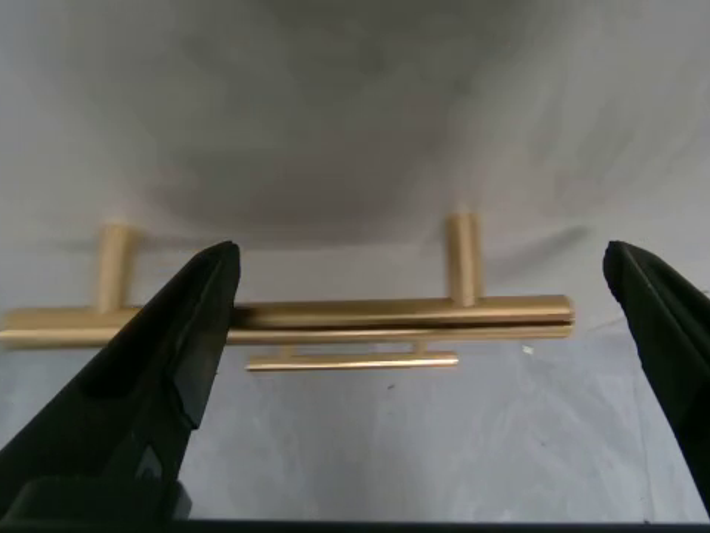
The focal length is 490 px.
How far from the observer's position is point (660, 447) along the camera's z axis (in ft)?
1.568

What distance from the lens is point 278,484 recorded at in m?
0.492

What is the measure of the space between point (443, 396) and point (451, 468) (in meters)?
0.071

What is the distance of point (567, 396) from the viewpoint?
493 mm

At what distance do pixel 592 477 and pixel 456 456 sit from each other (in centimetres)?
13.8

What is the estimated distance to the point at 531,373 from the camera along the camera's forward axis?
50.1 centimetres

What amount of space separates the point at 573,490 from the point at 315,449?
0.857ft

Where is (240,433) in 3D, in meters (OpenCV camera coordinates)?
(-0.116, 0.170, 0.507)

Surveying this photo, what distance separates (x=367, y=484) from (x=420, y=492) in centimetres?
5.3

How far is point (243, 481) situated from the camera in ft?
1.623

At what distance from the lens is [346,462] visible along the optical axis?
49.3cm

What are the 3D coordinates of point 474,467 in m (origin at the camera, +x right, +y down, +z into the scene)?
(0.121, 0.202, 0.484)

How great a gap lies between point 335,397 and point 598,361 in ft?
0.921

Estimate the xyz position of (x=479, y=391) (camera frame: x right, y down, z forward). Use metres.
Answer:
(0.131, 0.130, 0.500)

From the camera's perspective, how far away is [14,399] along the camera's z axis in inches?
20.88

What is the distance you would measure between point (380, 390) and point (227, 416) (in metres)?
0.160

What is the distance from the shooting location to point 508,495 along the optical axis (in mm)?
475

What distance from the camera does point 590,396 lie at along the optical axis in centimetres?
49.2
